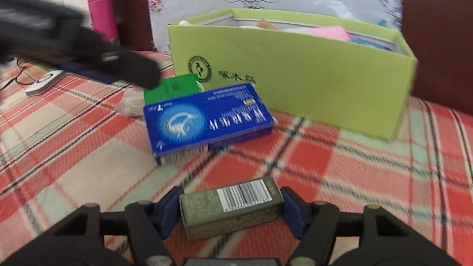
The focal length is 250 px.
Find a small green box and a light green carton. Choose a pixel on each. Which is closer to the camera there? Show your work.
Small green box: pixel (239, 206), depth ≈ 12.1 cm
Light green carton: pixel (348, 85), depth ≈ 20.3 cm
Depths: 12.1 < 20.3
Answer: small green box
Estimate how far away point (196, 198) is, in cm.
12.5
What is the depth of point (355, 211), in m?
0.151
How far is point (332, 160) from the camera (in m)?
0.195
